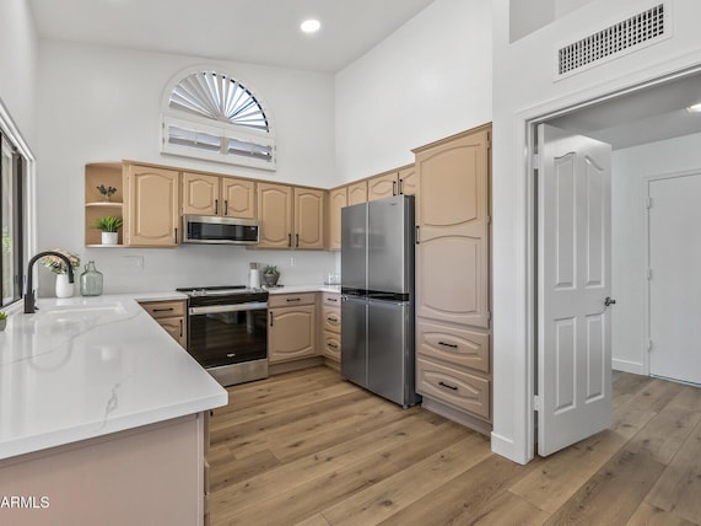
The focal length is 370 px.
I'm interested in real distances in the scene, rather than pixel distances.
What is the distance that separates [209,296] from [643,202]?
4459 mm

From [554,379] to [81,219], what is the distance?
404 cm

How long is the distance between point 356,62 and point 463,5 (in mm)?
1577

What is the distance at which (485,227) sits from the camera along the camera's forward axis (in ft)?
7.94

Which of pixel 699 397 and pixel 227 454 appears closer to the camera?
pixel 227 454

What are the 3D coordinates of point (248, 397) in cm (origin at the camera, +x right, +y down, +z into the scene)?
(-89, 118, 322)

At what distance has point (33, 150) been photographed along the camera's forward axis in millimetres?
2990

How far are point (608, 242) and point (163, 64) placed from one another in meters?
4.31

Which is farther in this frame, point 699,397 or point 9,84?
point 699,397

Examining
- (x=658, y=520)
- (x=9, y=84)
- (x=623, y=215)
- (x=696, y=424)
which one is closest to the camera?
(x=658, y=520)

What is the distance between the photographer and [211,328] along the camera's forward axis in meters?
3.43

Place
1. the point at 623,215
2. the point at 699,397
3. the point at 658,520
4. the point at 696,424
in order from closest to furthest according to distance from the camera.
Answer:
the point at 658,520
the point at 696,424
the point at 699,397
the point at 623,215

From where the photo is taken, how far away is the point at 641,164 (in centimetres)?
380

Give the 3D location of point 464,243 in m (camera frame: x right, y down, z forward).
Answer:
(0.80, -0.13, 2.55)

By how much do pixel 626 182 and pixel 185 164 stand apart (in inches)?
185

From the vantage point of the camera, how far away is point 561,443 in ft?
7.37

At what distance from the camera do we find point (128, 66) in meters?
3.58

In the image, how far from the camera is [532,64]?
6.84ft

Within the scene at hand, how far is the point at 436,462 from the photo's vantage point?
216 cm

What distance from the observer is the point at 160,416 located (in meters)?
0.76

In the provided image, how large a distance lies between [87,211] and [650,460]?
15.4 feet

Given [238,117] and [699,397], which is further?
[238,117]

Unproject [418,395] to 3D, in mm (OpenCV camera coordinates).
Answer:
(562, 1097, 3040)
